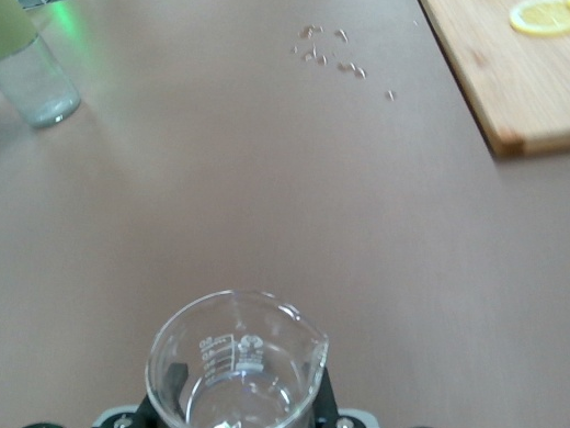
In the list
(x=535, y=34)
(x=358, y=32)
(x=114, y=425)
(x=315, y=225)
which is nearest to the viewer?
(x=114, y=425)

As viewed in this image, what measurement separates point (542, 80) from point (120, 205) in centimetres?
34.7

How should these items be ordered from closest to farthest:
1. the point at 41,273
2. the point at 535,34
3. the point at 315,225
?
the point at 315,225 → the point at 41,273 → the point at 535,34

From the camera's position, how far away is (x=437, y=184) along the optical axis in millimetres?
296

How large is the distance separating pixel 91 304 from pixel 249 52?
0.339 m

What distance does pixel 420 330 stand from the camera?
0.229 metres

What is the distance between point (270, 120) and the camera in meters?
0.396

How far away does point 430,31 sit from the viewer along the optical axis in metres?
0.437

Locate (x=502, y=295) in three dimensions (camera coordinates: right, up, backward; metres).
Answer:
(0.119, -0.045, -0.232)

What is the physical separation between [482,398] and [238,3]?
58.5 cm

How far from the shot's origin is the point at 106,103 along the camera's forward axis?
0.498m

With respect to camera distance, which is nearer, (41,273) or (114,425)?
(114,425)

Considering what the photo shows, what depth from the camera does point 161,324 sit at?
269 millimetres

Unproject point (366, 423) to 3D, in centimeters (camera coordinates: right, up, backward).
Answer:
(2.5, -6.4, -12.7)

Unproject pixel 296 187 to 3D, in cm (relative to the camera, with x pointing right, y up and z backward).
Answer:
(0.9, 2.0, -32.8)

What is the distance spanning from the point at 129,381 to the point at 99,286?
8.5 centimetres

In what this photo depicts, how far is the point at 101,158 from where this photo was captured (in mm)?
419

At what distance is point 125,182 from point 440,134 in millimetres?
271

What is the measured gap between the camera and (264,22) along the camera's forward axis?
546mm

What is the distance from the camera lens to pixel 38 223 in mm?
372

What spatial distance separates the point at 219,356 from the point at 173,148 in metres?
0.273

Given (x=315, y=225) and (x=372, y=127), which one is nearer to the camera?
(x=315, y=225)
